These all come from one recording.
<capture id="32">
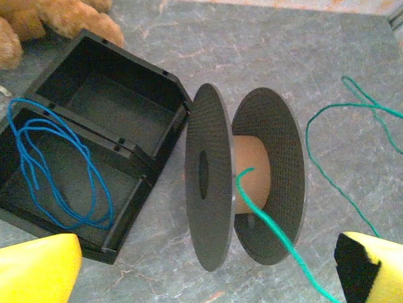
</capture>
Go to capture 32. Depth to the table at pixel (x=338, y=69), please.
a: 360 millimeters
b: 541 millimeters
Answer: b
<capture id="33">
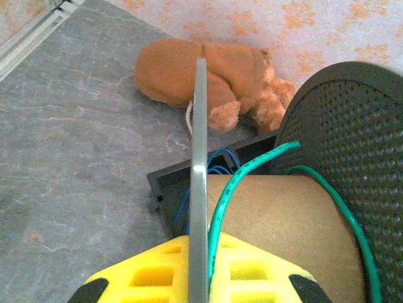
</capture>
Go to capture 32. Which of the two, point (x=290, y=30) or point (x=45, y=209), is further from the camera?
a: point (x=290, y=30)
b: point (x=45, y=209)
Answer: a
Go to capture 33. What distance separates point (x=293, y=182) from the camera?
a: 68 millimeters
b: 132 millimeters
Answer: b
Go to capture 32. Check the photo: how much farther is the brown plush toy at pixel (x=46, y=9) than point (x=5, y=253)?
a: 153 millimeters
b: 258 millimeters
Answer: b
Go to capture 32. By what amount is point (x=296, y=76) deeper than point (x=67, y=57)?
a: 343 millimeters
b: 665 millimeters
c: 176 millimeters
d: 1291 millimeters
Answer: c
